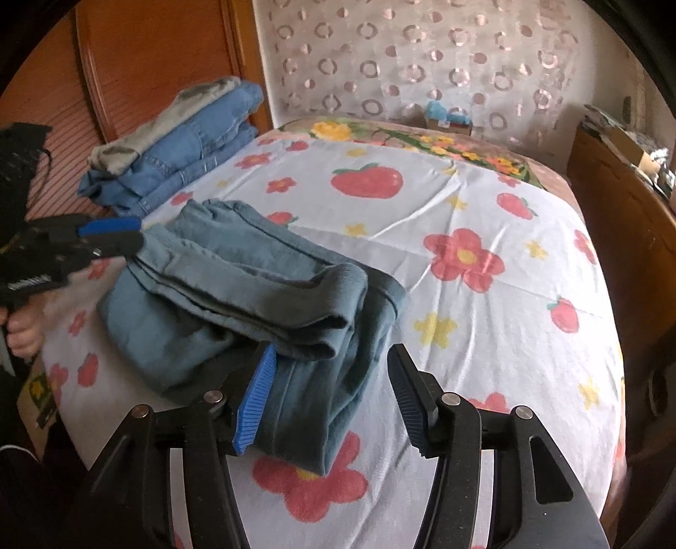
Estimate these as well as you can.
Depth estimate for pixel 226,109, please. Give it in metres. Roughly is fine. approx. 0.29 metres
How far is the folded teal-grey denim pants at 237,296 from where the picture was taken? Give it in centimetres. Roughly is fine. approx. 14 centimetres
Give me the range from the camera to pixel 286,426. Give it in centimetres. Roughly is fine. approx. 10 centimetres
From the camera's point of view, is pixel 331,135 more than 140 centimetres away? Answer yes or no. no
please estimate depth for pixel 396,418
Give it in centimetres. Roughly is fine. approx. 12 centimetres
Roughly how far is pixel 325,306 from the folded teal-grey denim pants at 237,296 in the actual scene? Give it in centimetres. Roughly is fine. approx. 6 centimetres
